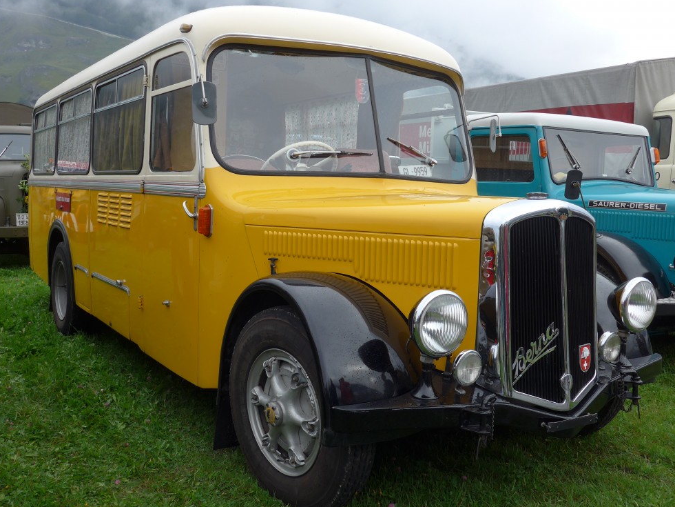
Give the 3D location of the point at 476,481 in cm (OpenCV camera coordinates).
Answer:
(67, 110, 333)

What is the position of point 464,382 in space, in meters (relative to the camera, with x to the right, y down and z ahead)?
(0.48, 0.49, 2.61)

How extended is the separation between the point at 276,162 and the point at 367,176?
49 cm

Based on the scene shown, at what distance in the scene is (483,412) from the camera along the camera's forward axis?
2574mm

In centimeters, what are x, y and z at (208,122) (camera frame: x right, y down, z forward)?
(-65, -65, 337)

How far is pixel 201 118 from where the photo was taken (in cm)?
336

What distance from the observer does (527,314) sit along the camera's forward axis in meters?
2.82

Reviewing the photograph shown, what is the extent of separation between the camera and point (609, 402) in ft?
10.6

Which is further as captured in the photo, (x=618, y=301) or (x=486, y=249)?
(x=618, y=301)

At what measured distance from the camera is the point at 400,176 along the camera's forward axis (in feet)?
12.3

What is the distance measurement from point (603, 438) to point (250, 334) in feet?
7.14

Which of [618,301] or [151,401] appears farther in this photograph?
[151,401]

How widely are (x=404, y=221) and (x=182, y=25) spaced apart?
68.8 inches

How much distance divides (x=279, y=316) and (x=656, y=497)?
1945 mm

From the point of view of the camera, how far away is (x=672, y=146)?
355 inches

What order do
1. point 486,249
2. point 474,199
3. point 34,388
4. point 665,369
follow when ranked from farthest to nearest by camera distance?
point 665,369
point 34,388
point 474,199
point 486,249

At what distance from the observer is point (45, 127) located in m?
6.77

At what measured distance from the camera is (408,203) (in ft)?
10.5

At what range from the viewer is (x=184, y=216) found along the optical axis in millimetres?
3708

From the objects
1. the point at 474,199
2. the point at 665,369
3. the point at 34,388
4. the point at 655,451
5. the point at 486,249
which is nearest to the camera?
the point at 486,249

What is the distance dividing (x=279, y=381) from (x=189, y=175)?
49.9 inches

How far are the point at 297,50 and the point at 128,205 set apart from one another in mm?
1602

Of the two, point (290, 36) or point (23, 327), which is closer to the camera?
point (290, 36)
